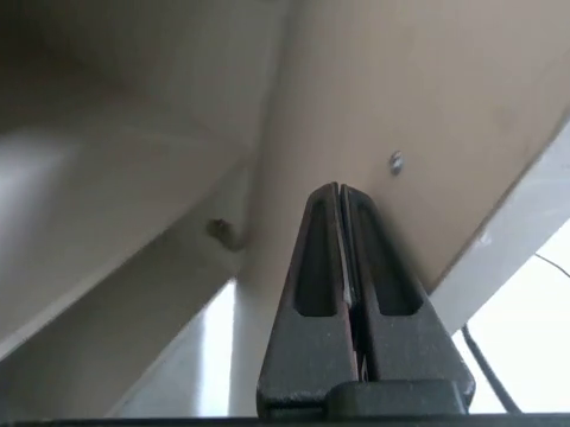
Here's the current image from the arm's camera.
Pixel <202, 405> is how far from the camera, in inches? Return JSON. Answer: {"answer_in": 27.7}
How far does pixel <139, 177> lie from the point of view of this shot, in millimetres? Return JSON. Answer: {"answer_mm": 446}
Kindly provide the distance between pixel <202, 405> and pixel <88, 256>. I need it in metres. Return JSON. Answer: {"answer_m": 0.459}
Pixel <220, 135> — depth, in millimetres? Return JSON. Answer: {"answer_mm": 526}
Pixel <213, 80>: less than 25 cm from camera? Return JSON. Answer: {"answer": false}
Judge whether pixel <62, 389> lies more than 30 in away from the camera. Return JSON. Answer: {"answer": false}
